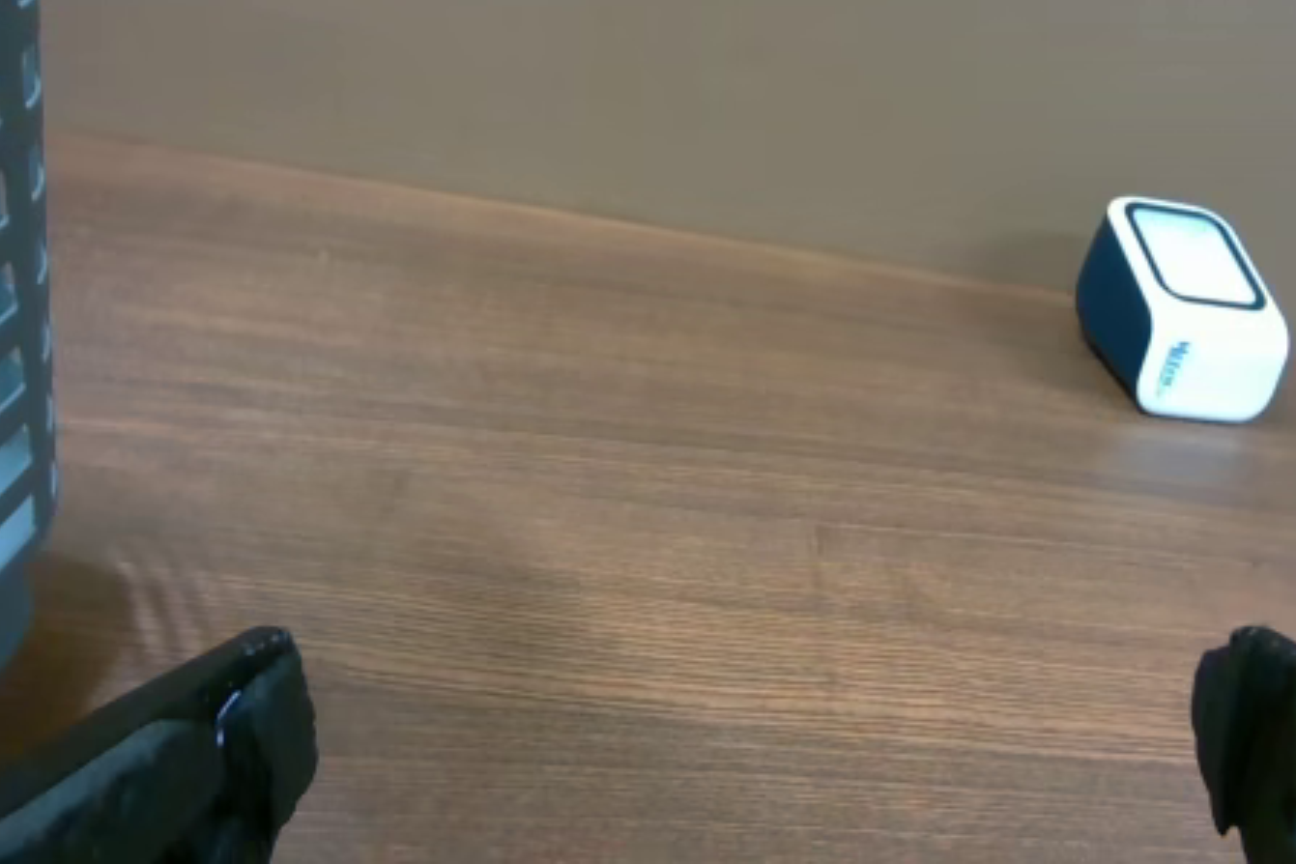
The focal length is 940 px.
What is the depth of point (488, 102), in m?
0.584
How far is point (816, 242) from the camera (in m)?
0.640
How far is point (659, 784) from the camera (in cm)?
27.8
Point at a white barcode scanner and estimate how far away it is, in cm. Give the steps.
Pixel: (1175, 302)
Endpoints: (1076, 290), (1287, 332)
Span in the image = √((1287 - 1076)² + (332 - 290)²) = 215 px
Physical span ≈ 12.0 cm
Distance = focal length × physical span / span in the image = 940 × 12.0 / 215 = 52.5 cm
